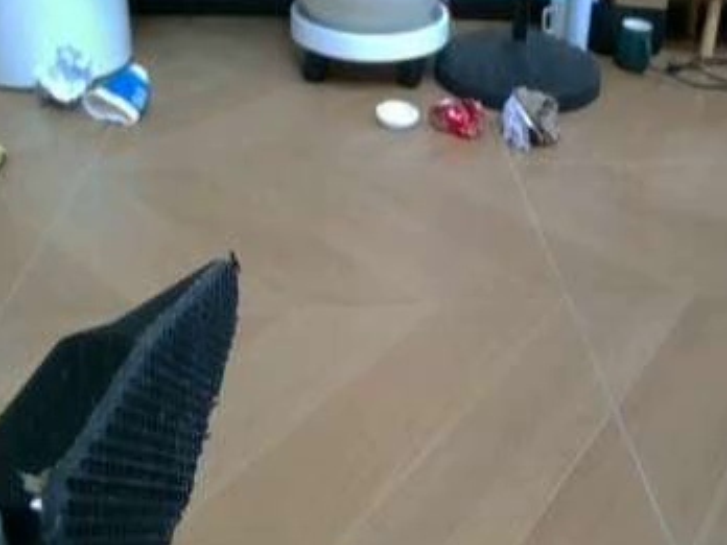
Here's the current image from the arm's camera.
pixel x=466, y=320 observed depth: 966 millimeters
pixel x=404, y=195 depth from viewpoint: 1230 millimeters
3D dist pixel x=97, y=270 to pixel x=393, y=105: 680 millimeters
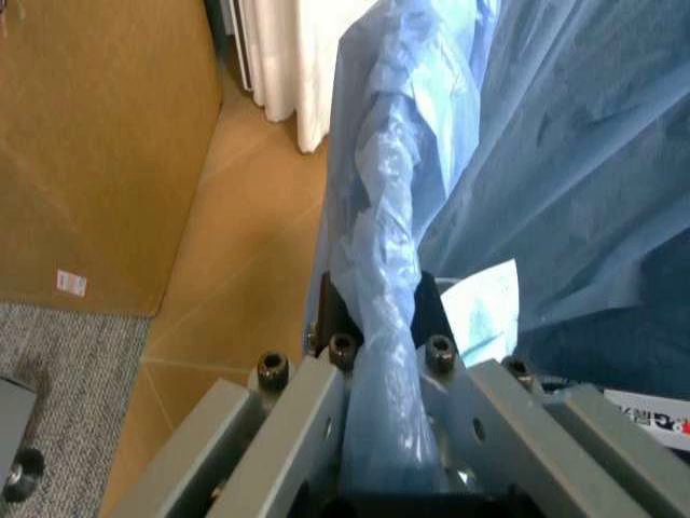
pixel x=617, y=38 observed depth: 152 millimeters
pixel x=209, y=137 depth from viewpoint: 570 millimeters
3D dist pixel x=394, y=255 to pixel x=291, y=435: 47 millimeters
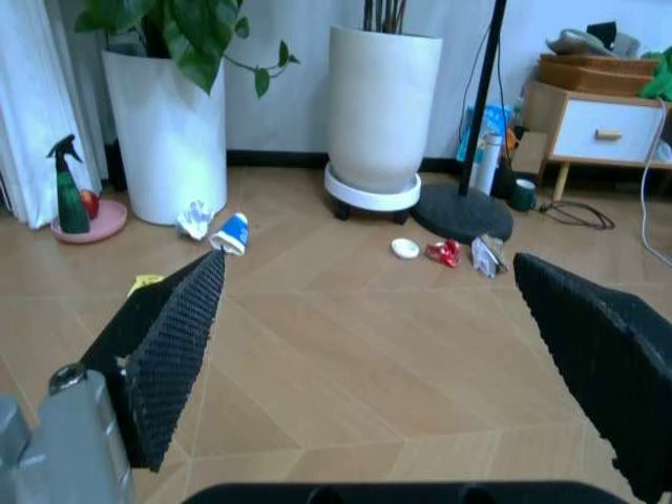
pixel x=231, y=172 observed depth: 1580 millimeters
pixel x=259, y=149 depth from viewpoint: 1653 millimeters
3D dist pixel x=445, y=170 to pixel x=444, y=440: 1356 millimeters
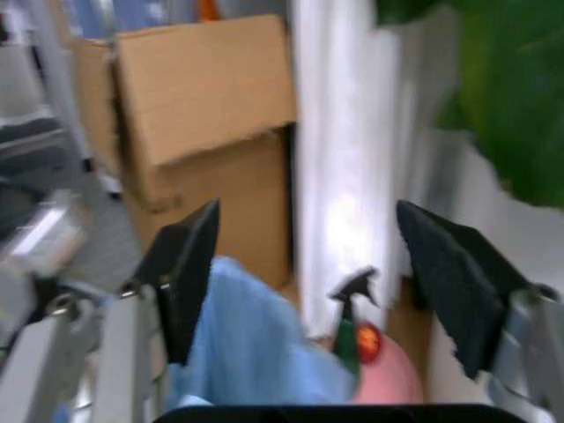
pixel x=412, y=121 observed depth: 566 millimeters
pixel x=211, y=140 depth from viewpoint: 537 millimeters
3D dist pixel x=155, y=72 to pixel x=244, y=210: 307 millimeters
